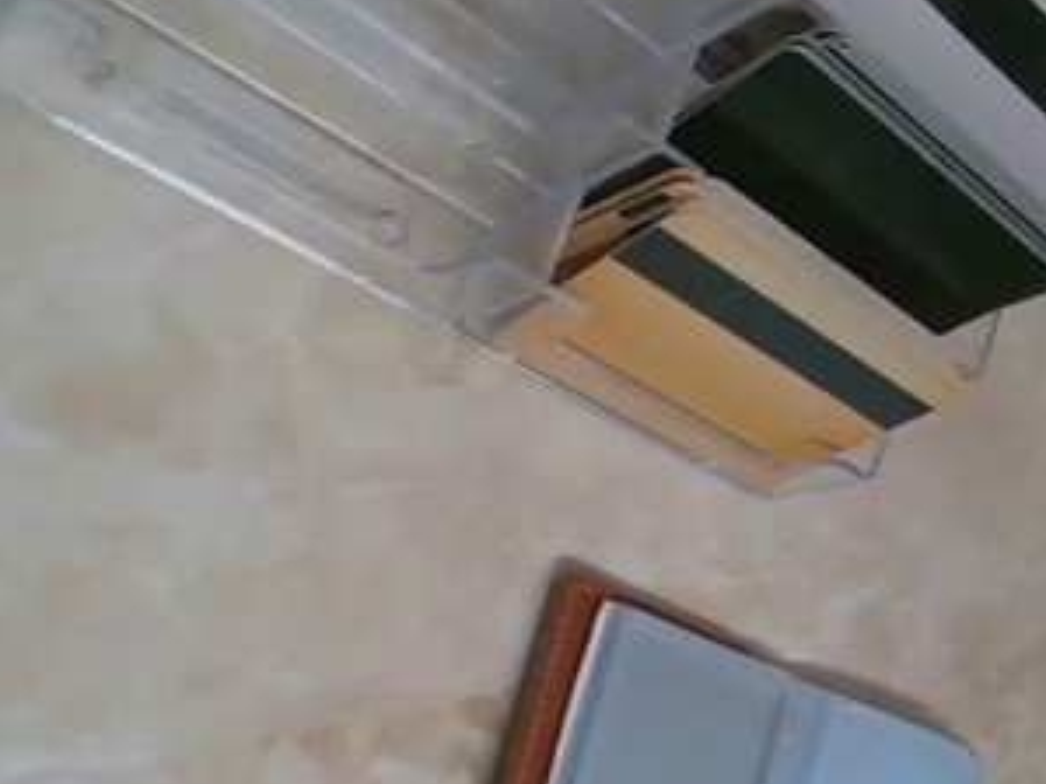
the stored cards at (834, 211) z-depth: 26 centimeters
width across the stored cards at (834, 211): 3 centimeters
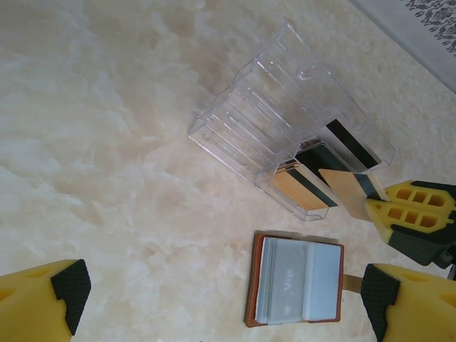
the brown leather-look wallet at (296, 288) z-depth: 34 centimeters
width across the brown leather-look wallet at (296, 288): 10 centimeters
